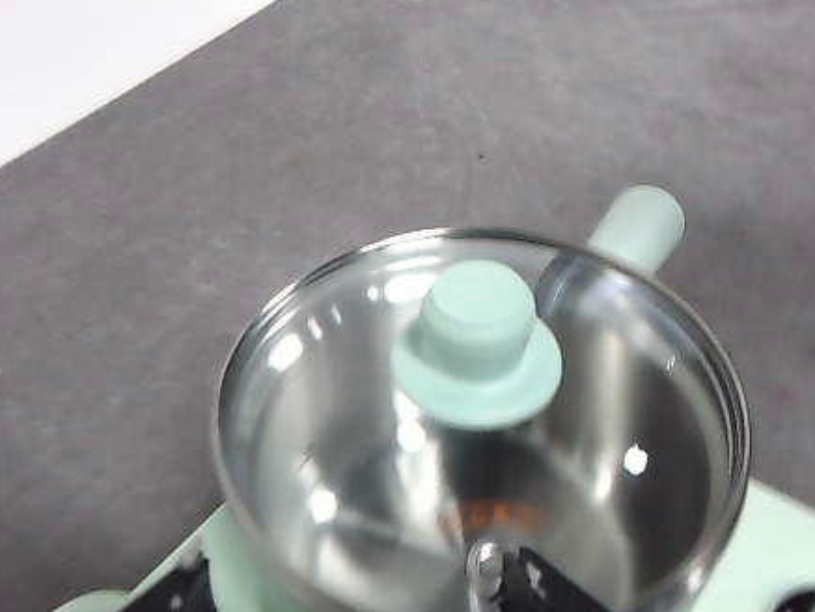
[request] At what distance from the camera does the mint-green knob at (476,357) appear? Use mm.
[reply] 227mm
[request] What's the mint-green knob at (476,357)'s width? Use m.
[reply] 0.044m
